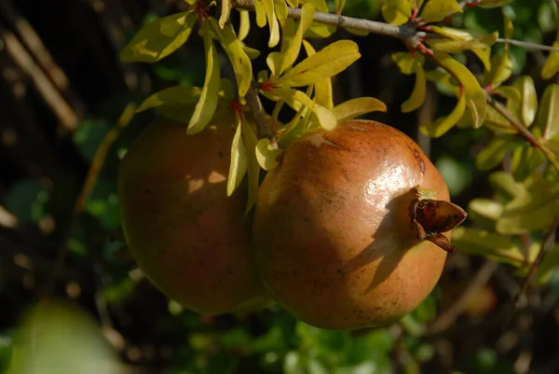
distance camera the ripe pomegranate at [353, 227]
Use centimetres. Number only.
49.2
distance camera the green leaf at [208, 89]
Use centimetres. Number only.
50.7
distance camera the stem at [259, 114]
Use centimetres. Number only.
53.1
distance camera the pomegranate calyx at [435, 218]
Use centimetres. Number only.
49.3
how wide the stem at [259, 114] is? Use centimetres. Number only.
0.5
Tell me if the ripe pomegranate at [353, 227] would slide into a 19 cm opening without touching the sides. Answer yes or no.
Yes
